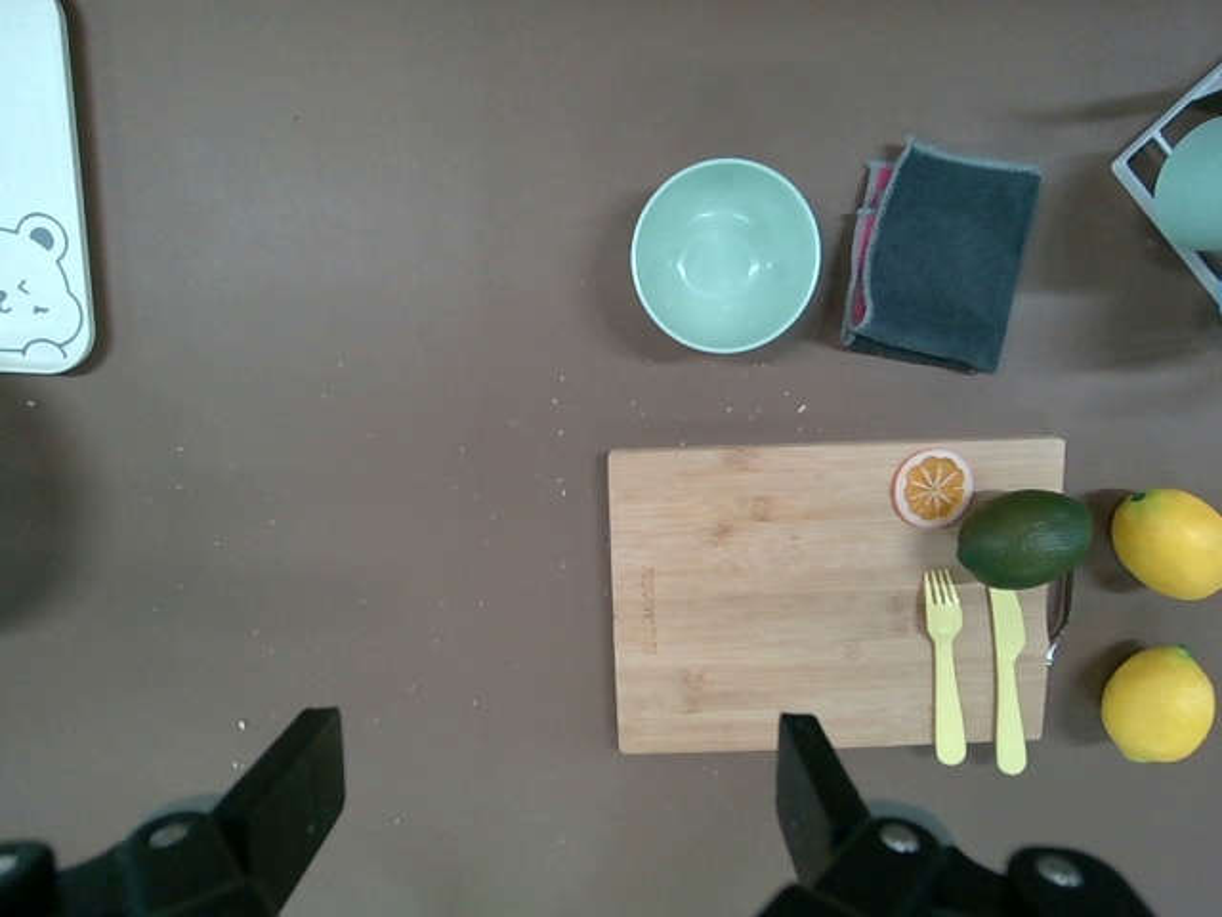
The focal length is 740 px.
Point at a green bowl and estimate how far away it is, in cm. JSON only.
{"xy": [728, 253], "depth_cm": 50.1}
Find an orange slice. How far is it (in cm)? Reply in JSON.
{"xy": [930, 491], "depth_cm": 52.7}
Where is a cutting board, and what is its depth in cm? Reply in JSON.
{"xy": [766, 562], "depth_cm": 54.2}
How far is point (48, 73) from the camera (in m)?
0.50
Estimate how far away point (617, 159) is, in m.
0.51
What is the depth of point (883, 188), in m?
0.49
